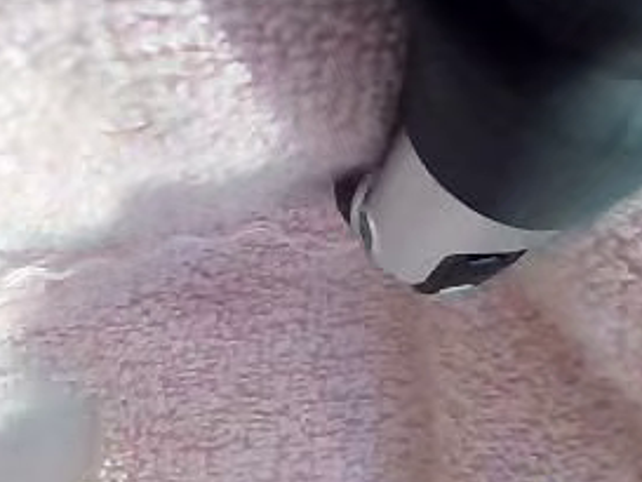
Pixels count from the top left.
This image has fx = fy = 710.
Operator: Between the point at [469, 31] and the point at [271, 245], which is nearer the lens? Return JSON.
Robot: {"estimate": "point at [469, 31]"}
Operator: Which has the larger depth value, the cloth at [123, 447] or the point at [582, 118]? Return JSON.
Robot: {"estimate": "cloth at [123, 447]"}
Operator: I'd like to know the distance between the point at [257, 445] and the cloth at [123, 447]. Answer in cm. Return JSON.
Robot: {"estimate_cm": 2.3}
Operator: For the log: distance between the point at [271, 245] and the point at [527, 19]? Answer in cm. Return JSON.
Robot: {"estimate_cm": 6.1}
